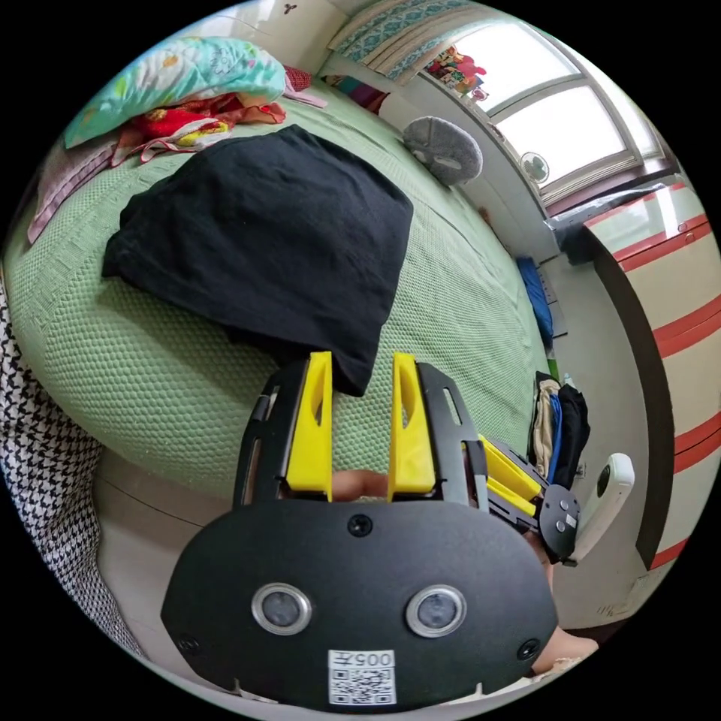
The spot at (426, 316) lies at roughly 35.6 cm from the camera.
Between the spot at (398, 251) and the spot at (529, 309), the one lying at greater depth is the spot at (529, 309).
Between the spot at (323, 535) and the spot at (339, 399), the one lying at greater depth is the spot at (339, 399).
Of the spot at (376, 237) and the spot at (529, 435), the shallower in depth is the spot at (376, 237).
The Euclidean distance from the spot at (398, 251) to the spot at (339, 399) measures 25.1 cm.
